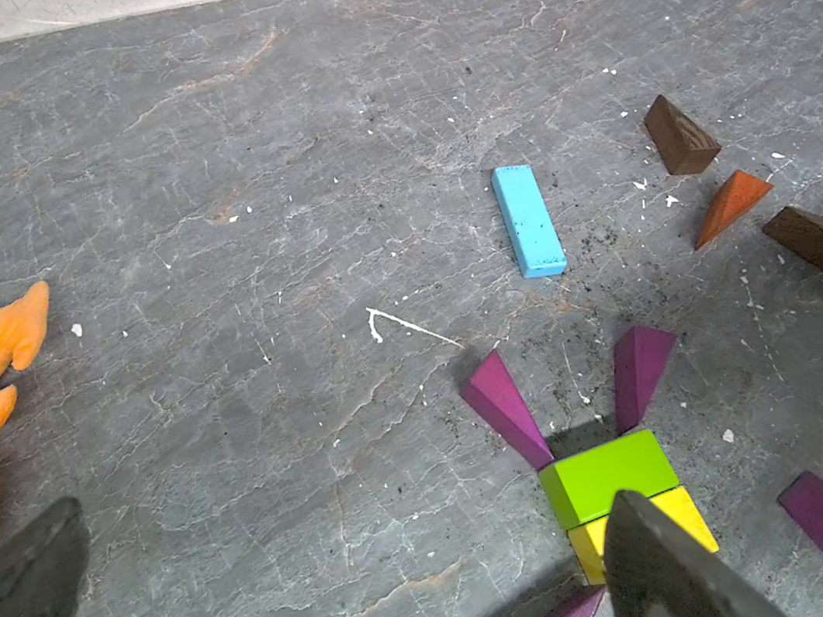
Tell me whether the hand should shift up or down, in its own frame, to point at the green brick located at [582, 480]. Down.
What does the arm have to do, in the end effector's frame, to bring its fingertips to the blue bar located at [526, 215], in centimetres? 13.3 centimetres to the right, 7.1 centimetres down, 28.5 centimetres forward.
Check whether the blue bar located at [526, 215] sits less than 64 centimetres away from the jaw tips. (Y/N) Y
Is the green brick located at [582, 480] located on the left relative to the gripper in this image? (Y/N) N
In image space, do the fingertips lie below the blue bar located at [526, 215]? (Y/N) Y.
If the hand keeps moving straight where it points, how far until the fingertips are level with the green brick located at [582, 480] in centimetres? Approximately 12.8 centimetres.
